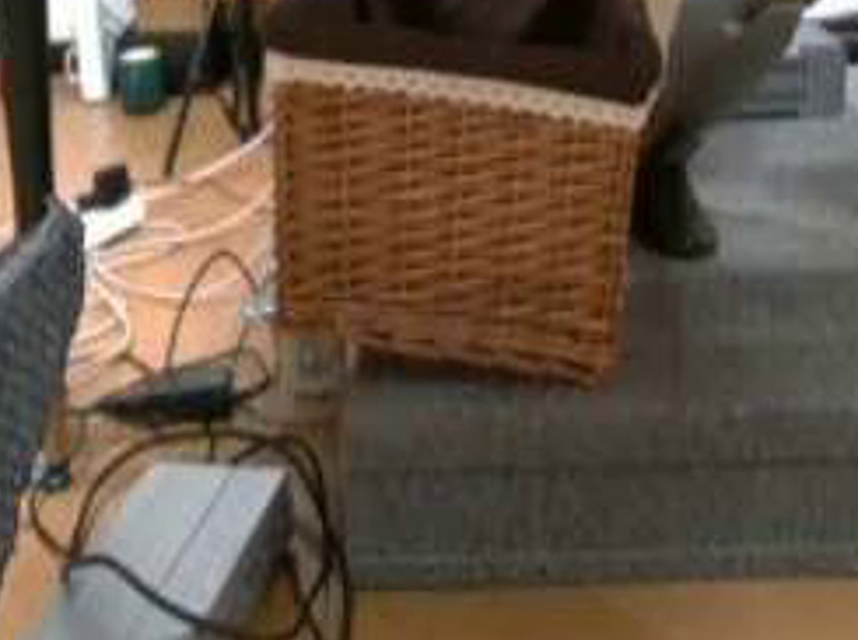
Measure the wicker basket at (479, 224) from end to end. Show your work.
Real size ≈ 28.7 cm
Opposite edges: (278, 201), (626, 242)
Apparent size = sqrt((626 - 278)^2 + (242 - 201)^2) = 350 px
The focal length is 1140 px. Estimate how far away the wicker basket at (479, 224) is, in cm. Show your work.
Depth = focal length * real size / apparent size = 1140 * 28.7 / 350 = 93.5 cm
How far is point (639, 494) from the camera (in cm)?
91.4
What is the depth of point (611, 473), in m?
0.911
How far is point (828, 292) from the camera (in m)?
1.083
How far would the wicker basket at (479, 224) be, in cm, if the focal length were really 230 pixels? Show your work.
Depth = focal length * real size / apparent size = 230 * 28.7 / 350 = 18.9 cm
